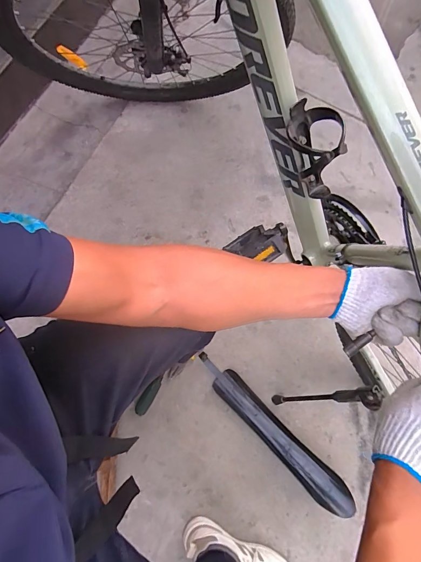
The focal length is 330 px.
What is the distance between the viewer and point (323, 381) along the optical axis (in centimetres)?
89.2

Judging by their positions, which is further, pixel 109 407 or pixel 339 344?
pixel 339 344

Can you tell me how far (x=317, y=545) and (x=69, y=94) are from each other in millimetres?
1467

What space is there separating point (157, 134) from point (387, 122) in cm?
87.9

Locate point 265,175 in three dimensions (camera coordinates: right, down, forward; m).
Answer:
(0.175, -0.331, 1.030)

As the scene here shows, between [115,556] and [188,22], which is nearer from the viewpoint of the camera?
[115,556]

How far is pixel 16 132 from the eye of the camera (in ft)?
3.42

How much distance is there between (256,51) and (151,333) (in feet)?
1.22

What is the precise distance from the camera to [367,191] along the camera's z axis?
1.06m

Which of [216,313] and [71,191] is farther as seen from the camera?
[71,191]

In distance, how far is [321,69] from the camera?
1.11 meters

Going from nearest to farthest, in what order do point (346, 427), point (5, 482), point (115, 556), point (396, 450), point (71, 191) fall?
1. point (5, 482)
2. point (396, 450)
3. point (115, 556)
4. point (346, 427)
5. point (71, 191)

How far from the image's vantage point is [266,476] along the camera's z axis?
0.83 m

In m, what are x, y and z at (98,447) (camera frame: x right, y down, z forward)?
(-0.162, 0.241, 0.473)

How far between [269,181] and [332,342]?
52.5 centimetres

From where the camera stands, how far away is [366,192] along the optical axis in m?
1.06

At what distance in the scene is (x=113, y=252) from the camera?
0.31 metres

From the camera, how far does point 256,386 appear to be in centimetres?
88.3

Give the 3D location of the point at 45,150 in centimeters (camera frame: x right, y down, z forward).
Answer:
(-51.1, -40.4, 101.1)

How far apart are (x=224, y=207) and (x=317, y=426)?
669 millimetres

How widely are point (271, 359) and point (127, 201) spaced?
2.075ft

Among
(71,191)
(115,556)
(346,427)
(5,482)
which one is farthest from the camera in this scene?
(71,191)

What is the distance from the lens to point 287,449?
0.84 m
